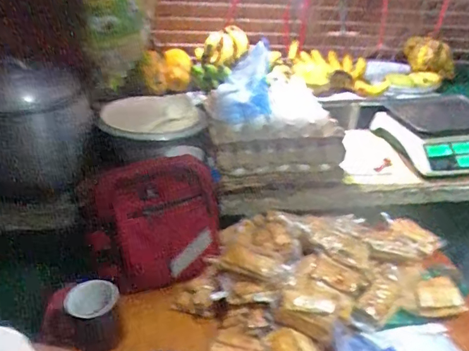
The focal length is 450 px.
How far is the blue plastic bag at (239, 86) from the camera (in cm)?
100.5
